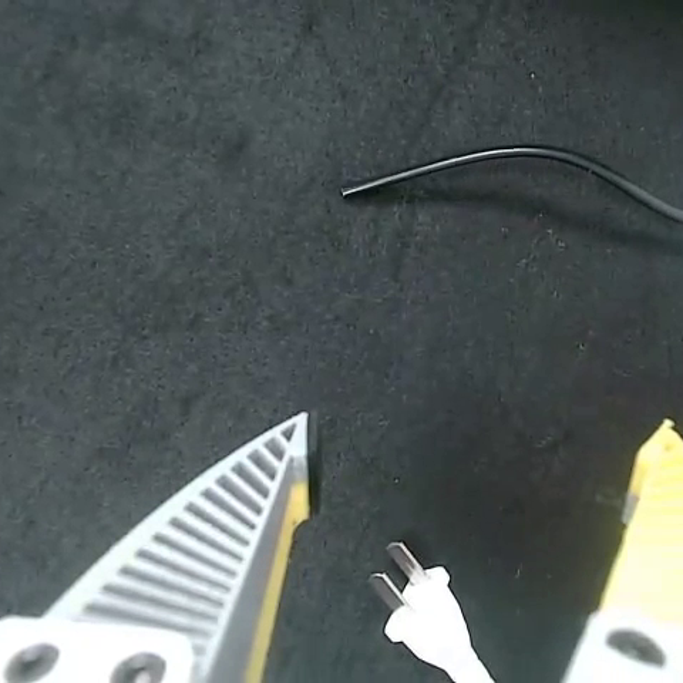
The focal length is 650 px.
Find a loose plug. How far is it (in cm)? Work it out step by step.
Pixel: (426, 613)
Opposite edges: (385, 637), (458, 605)
Apparent size = √((458 − 385)² + (637 − 605)²) = 80 px
True size ≈ 2.4 cm
Depth = focal length × true size / apparent size = 650 × 2.4 / 80 = 19.5 cm
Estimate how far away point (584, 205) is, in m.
0.22
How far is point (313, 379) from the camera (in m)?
0.20
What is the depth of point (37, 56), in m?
0.21
